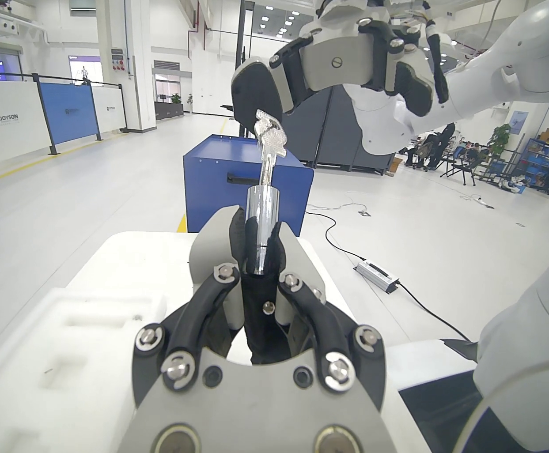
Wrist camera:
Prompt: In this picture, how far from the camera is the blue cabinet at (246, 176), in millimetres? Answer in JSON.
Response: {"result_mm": 654}

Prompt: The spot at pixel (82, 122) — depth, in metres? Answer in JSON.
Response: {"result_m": 3.586}

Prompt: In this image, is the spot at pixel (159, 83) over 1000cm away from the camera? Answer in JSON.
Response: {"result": false}

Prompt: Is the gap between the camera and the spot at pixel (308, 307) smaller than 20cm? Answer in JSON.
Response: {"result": true}

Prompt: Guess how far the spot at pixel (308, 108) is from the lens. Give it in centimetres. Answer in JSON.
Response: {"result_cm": 364.0}

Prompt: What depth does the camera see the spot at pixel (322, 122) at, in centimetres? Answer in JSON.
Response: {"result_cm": 379.9}

